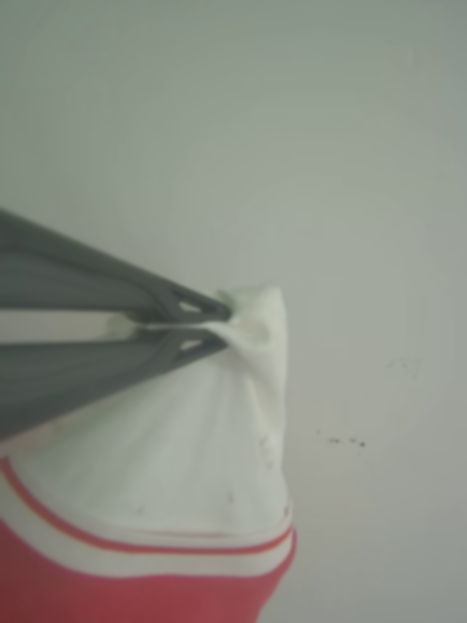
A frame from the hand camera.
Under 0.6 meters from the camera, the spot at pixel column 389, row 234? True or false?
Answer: True
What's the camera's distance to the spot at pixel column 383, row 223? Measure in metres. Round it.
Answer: 0.36
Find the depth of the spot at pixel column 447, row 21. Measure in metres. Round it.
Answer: 0.33
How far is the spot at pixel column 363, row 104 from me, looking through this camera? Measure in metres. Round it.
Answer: 0.35
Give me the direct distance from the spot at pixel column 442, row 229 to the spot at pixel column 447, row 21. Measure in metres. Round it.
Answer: 0.22
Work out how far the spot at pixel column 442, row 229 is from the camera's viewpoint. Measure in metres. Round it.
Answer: 0.35
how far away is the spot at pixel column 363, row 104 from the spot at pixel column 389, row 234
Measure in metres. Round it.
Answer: 0.14
